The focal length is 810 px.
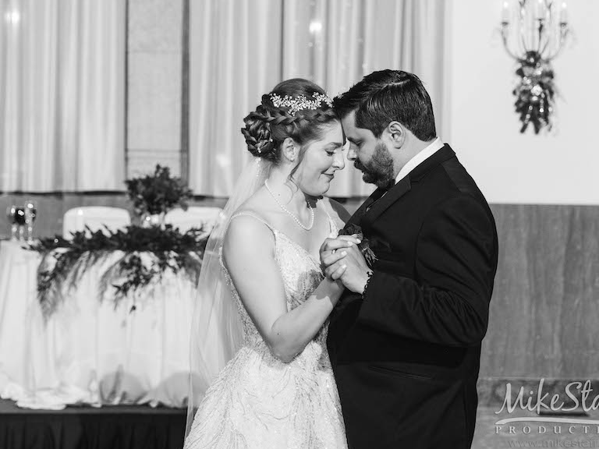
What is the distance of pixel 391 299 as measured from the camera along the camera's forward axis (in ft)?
5.81

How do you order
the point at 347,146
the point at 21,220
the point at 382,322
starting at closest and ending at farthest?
the point at 382,322, the point at 21,220, the point at 347,146

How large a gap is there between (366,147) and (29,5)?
16.4ft

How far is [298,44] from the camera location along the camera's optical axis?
6.12 metres

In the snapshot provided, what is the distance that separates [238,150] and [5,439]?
2934mm

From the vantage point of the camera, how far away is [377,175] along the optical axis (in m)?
2.03

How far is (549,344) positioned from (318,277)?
388cm

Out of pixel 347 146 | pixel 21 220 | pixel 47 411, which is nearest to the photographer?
pixel 47 411

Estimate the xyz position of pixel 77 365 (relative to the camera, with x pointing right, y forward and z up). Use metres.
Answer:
(-1.23, 4.49, -0.78)

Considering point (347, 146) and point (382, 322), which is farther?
point (347, 146)

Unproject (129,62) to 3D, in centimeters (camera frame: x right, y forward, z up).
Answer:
(-134, 638, 127)

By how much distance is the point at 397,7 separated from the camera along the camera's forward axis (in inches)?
239

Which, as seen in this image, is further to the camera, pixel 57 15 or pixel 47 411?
pixel 57 15

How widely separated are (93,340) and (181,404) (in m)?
0.63

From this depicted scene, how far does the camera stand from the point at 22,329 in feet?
15.2

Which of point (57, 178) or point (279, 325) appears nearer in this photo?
point (279, 325)

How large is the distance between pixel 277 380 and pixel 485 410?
3488 millimetres

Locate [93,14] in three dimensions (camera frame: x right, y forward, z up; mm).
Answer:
(-1584, 6229, 1614)

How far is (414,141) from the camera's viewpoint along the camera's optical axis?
198 cm

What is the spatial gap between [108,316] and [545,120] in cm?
340

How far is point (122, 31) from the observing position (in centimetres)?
626

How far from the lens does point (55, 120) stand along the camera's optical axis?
6255 millimetres

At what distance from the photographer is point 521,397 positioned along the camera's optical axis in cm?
533
